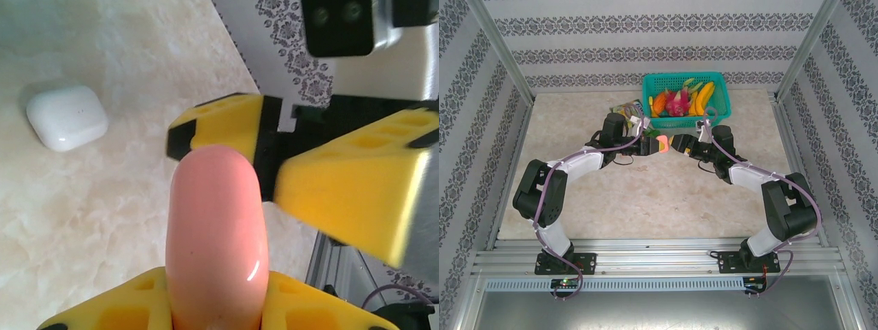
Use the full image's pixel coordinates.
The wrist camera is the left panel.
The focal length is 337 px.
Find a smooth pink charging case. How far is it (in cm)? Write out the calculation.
Pixel: (216, 242)
Edges: (166, 256), (268, 256)
Size in pixels = 268 - 166 = 102 px
Physical size ≈ 2.1 cm
Distance = focal length · physical size / size in pixels = 337 · 2.1 / 102 = 6.9 cm
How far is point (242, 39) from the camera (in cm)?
64.8
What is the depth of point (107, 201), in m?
0.272
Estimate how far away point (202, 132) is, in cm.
16.8
